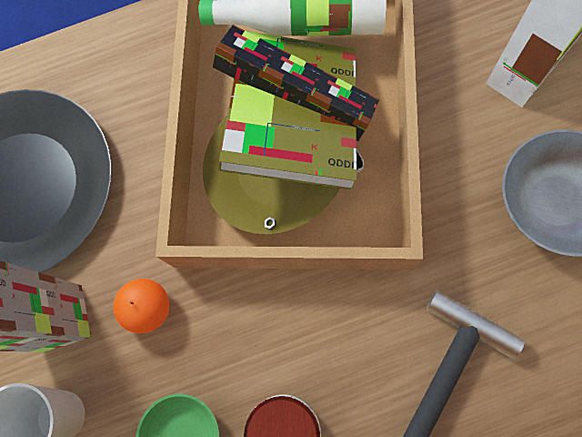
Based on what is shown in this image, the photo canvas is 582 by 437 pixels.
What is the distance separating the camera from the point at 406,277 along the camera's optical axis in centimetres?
65.4

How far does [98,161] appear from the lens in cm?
70.6

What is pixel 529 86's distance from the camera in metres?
0.655

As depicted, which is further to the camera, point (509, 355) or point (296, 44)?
point (296, 44)

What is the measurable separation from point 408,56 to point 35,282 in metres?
0.499

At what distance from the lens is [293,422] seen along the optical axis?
58.8cm

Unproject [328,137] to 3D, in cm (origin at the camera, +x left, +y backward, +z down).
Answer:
(-4.3, -60.8, -9.3)

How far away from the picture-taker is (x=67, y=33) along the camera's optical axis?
0.783 metres

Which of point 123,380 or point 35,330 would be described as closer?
point 35,330

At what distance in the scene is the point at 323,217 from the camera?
67.9 cm

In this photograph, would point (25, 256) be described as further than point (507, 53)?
Yes

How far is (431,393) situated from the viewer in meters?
0.596

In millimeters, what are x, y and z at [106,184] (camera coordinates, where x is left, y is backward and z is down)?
(239, -690, -44)

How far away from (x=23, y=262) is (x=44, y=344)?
0.406ft

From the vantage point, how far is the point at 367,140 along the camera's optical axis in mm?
701

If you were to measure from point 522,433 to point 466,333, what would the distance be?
4.97 inches

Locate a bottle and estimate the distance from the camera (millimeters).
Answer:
(298, 15), 650 millimeters

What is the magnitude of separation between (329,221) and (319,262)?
0.075 metres

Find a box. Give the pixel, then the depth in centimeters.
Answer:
(292,79), 61.1 centimeters
